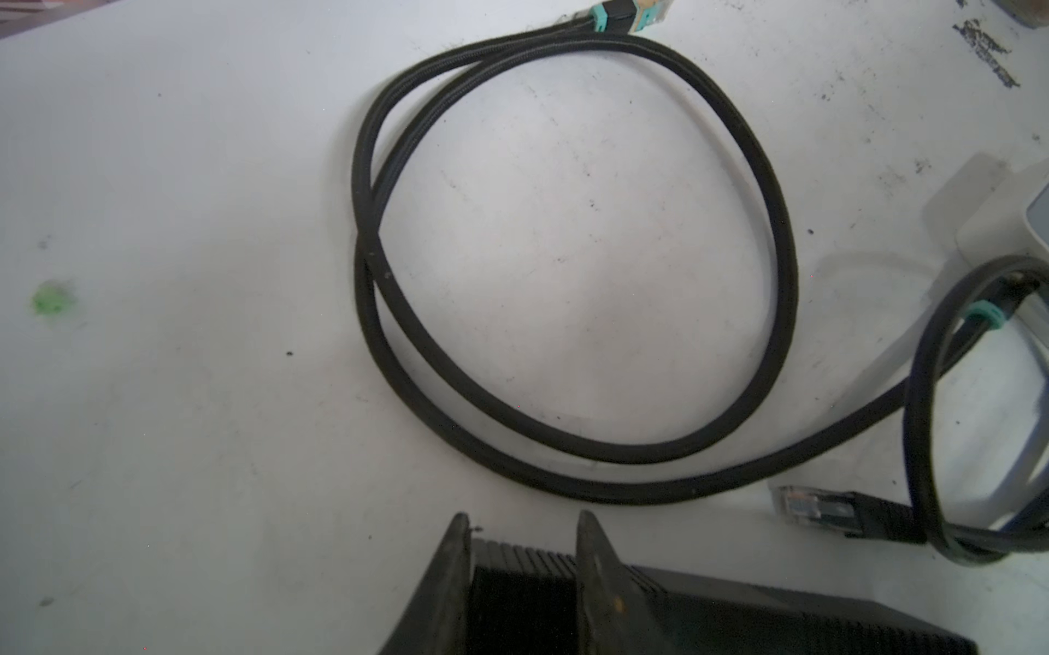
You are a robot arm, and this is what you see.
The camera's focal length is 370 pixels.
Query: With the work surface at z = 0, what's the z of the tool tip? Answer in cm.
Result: 2.6cm
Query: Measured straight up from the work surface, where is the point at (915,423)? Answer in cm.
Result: 2.8cm
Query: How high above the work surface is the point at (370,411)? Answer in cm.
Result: 0.0cm
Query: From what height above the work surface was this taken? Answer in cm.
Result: 12.9cm
